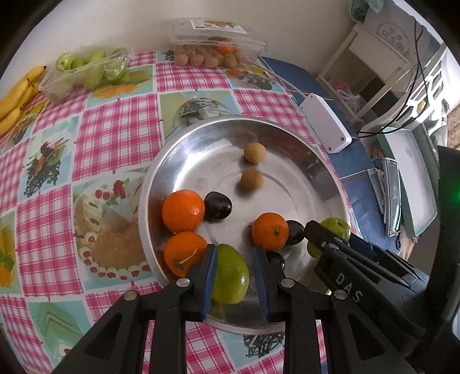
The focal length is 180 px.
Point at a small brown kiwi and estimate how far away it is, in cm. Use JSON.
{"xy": [251, 181], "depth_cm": 18.6}
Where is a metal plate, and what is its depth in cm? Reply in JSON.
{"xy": [203, 160], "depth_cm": 18.8}
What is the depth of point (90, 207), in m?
0.139
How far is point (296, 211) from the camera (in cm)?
20.6
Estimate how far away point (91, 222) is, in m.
0.135
